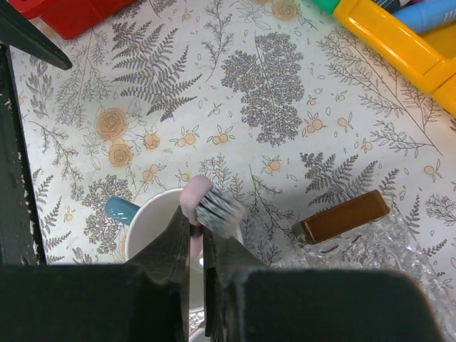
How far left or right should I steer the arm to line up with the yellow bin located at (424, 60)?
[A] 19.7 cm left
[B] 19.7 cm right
B
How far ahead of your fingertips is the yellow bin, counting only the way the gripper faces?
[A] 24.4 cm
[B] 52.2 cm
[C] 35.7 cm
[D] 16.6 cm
D
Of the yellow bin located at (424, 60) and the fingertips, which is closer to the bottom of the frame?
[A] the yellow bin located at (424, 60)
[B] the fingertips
B
